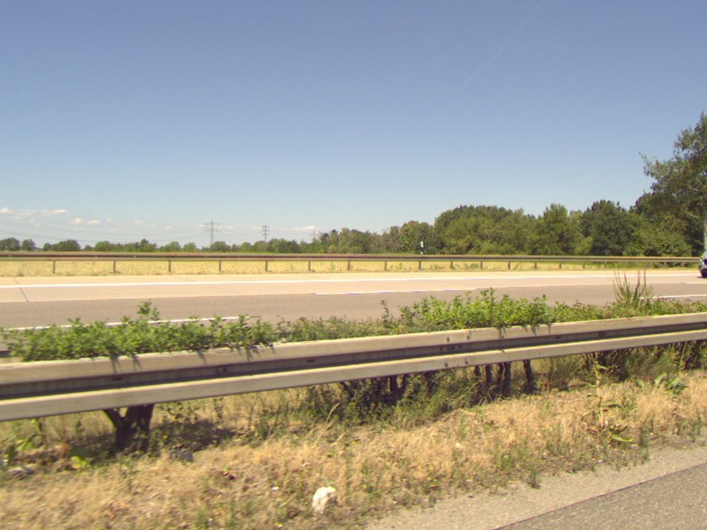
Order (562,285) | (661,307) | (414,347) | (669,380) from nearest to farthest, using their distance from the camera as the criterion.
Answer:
(414,347)
(669,380)
(661,307)
(562,285)

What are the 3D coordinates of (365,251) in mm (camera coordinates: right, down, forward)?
(474, -584, 26651)

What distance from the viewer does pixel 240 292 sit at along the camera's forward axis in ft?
48.1

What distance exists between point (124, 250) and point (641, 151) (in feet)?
137

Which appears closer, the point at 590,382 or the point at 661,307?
the point at 590,382

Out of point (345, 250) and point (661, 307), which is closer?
point (661, 307)

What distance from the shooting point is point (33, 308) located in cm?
1084

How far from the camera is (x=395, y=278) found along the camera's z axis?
20688 millimetres

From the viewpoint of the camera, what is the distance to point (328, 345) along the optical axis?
4.26m

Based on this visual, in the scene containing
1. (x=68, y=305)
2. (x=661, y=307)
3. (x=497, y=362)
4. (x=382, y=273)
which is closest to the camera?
(x=497, y=362)

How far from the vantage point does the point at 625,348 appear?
21.5ft

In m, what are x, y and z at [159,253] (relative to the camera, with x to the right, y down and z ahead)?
(-7.16, -0.39, 21.60)

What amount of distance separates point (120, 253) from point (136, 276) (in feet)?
10.3

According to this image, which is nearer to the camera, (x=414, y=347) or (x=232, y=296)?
(x=414, y=347)

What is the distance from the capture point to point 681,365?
667cm

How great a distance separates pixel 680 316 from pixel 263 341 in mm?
5011

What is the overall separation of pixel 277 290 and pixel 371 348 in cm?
1153

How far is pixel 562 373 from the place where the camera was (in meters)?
6.18

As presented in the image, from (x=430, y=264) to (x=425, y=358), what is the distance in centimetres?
2403

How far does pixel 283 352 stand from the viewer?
407 centimetres

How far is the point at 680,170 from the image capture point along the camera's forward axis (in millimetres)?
46332

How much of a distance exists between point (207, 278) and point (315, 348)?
15054 mm

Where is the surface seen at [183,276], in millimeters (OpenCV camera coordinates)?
(-5475, 341, 18965)
